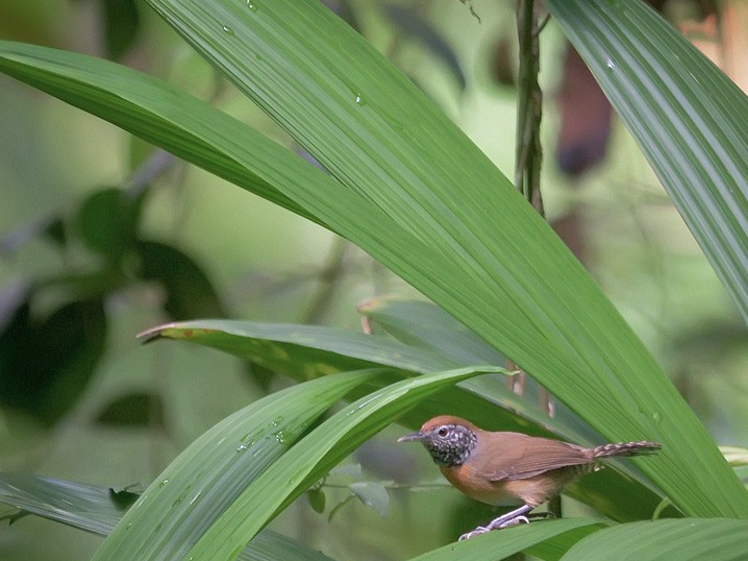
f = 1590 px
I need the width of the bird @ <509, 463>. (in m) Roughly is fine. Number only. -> 0.05
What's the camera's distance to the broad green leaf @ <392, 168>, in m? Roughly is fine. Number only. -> 0.68
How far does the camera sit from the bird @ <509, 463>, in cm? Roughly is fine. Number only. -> 76
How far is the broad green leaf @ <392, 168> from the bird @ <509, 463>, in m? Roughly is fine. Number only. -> 0.16
